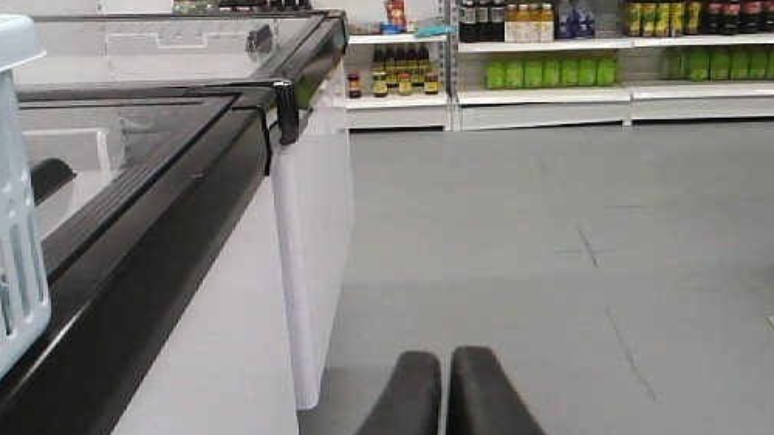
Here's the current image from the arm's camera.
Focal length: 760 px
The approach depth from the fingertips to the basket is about 8.2 inches.
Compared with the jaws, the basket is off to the left.
